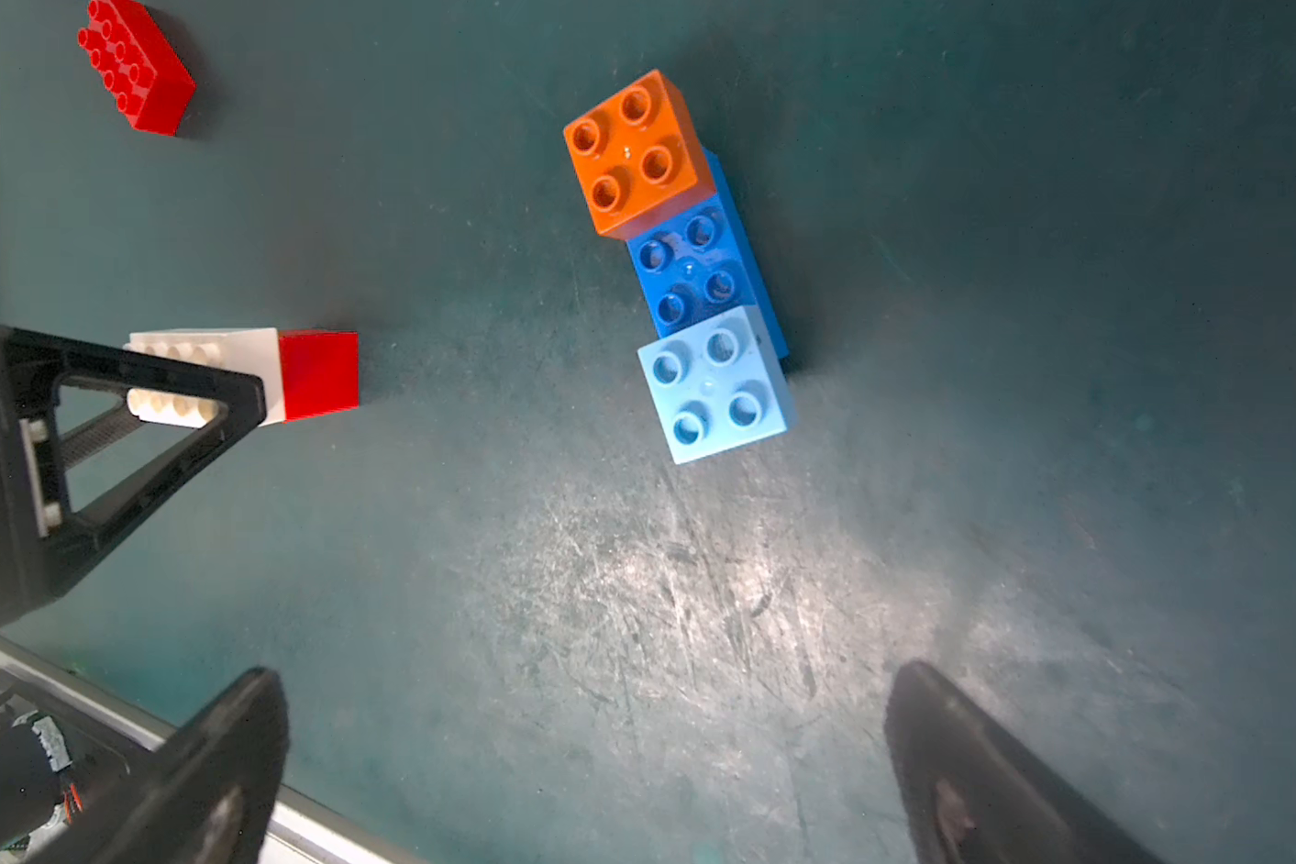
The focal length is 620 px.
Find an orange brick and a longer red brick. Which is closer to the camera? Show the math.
Orange brick: pixel (632, 151), depth ≈ 17.1 cm
Longer red brick: pixel (136, 62), depth ≈ 31.1 cm
Comparison: 17.1 < 31.1
Answer: orange brick
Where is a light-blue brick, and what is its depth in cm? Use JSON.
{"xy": [714, 385], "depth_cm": 16.4}
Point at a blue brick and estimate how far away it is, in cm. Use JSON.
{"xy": [692, 262], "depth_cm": 18.5}
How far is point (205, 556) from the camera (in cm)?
33.8
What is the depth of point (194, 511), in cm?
34.0
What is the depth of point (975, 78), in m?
0.167
